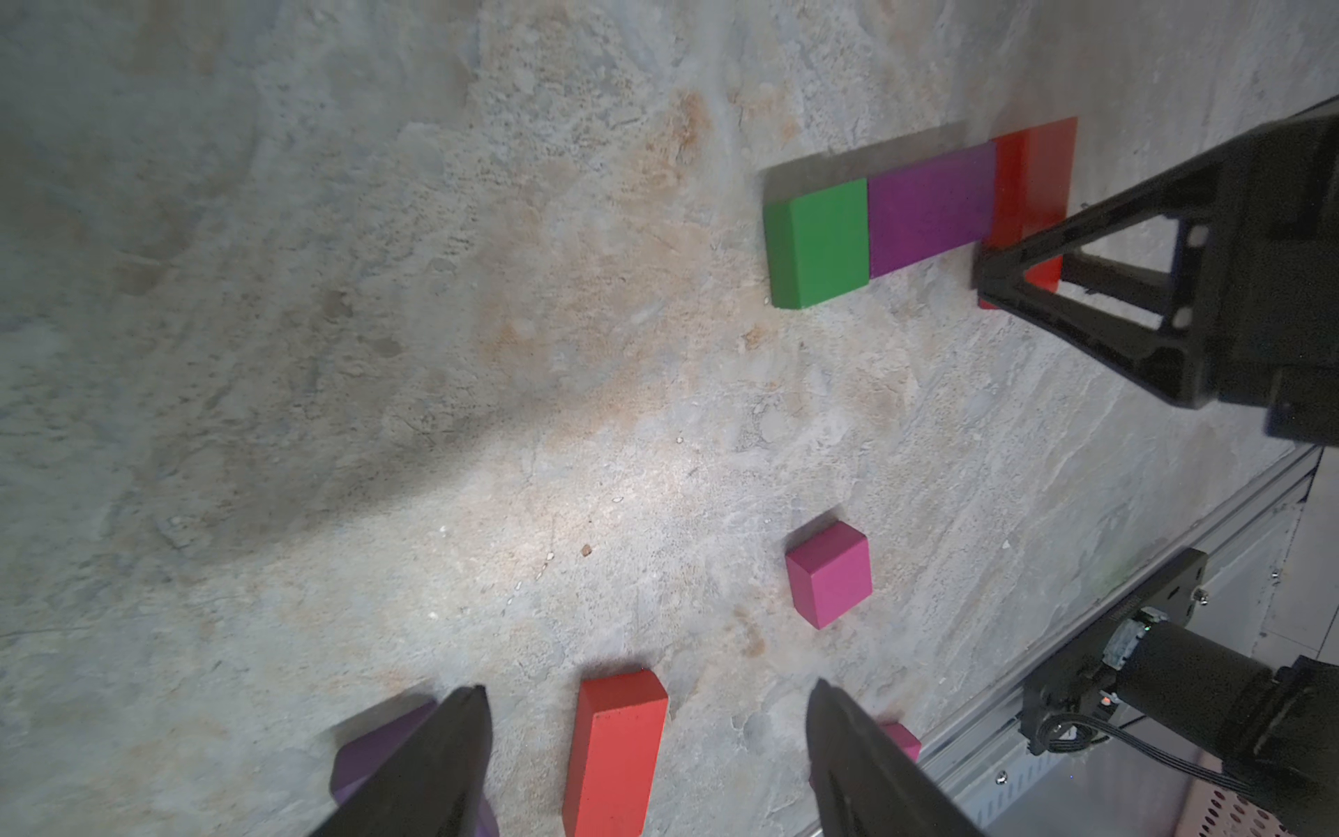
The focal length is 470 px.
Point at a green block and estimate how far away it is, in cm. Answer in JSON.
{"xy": [816, 228], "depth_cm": 13.8}
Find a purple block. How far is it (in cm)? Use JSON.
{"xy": [932, 201], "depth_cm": 15.3}
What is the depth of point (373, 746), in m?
0.135
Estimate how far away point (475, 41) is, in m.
0.105
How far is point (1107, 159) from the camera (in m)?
0.205
